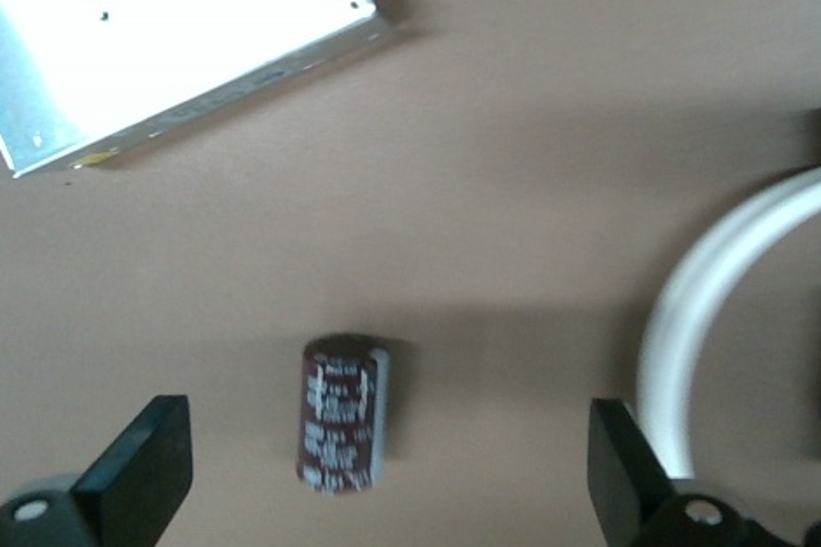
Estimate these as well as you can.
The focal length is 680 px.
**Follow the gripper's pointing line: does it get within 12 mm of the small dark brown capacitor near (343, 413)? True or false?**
False.

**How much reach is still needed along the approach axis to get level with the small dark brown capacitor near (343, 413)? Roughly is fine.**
6 cm.

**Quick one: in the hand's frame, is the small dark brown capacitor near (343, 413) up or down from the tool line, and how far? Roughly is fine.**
Down by 2 cm.

